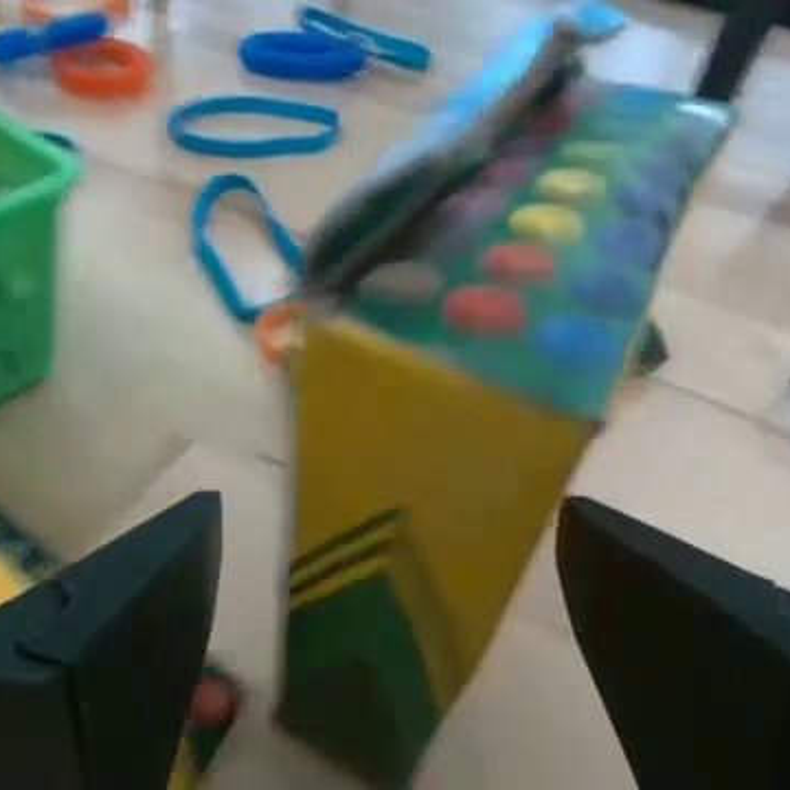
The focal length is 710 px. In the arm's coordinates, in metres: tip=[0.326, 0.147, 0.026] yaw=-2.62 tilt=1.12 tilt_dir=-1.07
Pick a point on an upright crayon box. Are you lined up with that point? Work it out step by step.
Upright crayon box: at (464, 418)
Spot straight below the gripper: (380, 641)
Gap right in the picture ≈ -0.003 m
Gap up in the picture ≈ -0.023 m (as if seen from straight overhead; perspective puts the point's pixel above the landing spot)
Picture right, in the arm's axes = (cos(yaw), sin(yaw)) = (cos(-2.62), sin(-2.62)) = (-0.867, -0.498)
Picture up, in the arm's axes = (-sin(yaw), cos(yaw)) = (0.498, -0.867)
Move = gap right * picture right + gap up * picture up = -0.003 * (-0.867, -0.498) + (-0.023) * (0.498, -0.867) = (-0.009, 0.021) m
New position = tip + move = (0.326, 0.147) + (-0.009, 0.021) = (0.317, 0.168) m
Distance to move = sqrt((-0.009)^2 + 0.021^2) = 0.023 m
Lined up (within 0.02 m)? 0.023 >= 0.02, so no
